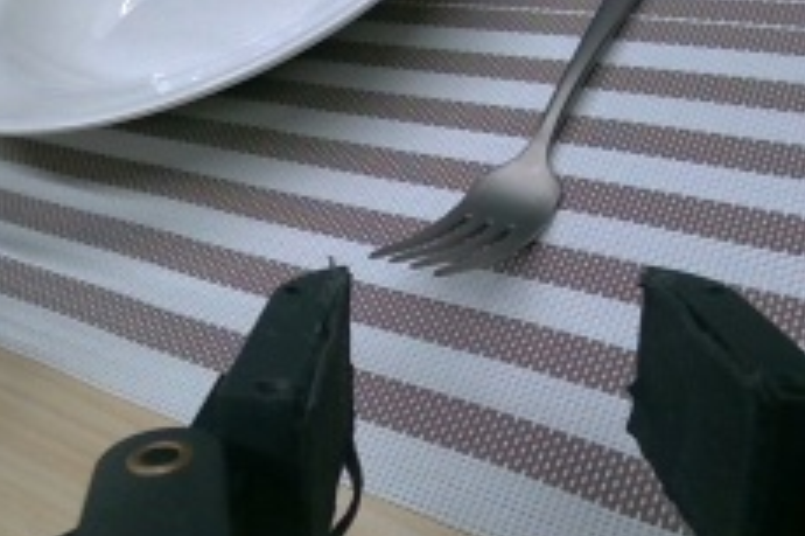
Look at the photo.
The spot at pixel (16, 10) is 2.4 cm above the work surface.
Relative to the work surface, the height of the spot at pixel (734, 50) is 0.0 cm.
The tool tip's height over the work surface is 5.0 cm.
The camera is 14.1 cm above the work surface.
